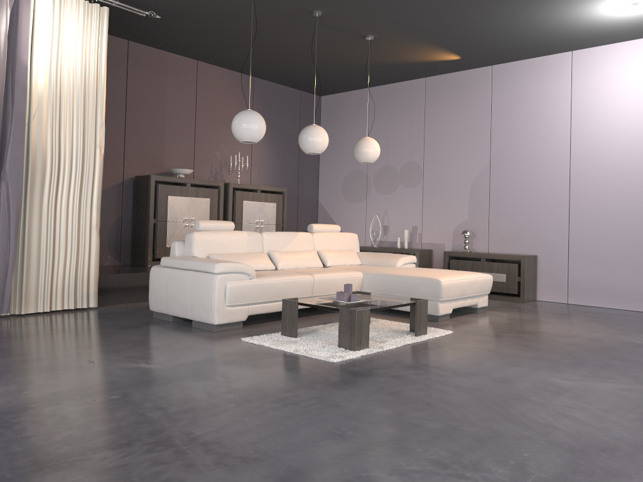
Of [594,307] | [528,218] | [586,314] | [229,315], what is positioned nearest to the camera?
[229,315]

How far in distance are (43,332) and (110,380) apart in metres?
1.47

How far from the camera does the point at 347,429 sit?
2277 millimetres

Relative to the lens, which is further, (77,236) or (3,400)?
(77,236)

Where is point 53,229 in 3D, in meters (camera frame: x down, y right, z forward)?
(0.14, -2.36, 4.90)

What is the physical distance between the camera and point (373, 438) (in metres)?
2.19

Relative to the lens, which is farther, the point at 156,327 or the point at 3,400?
the point at 156,327

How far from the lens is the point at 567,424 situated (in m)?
2.41

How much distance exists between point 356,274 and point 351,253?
844mm

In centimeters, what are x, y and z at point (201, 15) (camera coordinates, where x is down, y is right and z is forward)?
(-207, -126, 581)

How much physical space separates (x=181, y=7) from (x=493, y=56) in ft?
12.3

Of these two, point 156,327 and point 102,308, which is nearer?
point 156,327

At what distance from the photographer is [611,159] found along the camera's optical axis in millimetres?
6289

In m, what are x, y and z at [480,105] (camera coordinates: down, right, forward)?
(-1.43, 2.10, 7.38)

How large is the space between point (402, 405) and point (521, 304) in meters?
4.28

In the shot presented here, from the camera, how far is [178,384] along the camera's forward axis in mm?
2845

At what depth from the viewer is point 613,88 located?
6298 mm

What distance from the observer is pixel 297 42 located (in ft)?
21.6

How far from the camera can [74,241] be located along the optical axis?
5045 mm

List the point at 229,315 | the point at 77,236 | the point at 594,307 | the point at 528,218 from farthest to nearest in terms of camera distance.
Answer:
1. the point at 528,218
2. the point at 594,307
3. the point at 77,236
4. the point at 229,315

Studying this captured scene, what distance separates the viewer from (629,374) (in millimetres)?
3299

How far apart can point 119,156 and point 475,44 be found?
439 centimetres

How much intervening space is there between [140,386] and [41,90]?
3188 millimetres
